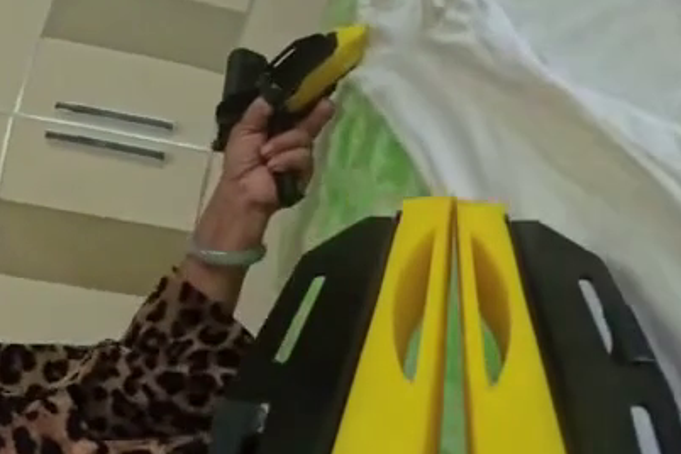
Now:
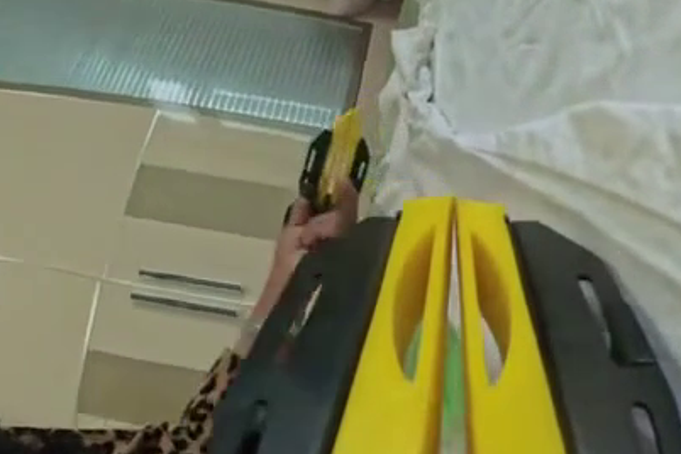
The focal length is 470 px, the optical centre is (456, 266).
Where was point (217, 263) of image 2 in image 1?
[144, 94]
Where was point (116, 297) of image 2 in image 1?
[28, 135]
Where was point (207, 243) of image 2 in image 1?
[137, 70]
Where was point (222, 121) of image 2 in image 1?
out of view
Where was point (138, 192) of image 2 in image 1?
[59, 7]
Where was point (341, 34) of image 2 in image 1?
out of view
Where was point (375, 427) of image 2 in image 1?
moved
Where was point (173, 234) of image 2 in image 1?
[97, 59]
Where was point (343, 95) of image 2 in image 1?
out of view
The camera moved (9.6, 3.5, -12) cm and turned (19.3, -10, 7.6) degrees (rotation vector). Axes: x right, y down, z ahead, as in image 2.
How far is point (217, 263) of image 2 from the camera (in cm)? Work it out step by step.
Same point in image 1: (144, 94)
Lens distortion: too large to triangulate
Estimated depth ≈ 105.8 cm
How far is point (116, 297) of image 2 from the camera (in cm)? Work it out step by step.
Same point in image 1: (28, 135)
Lens distortion: too large to triangulate
Estimated depth ≈ 95.2 cm
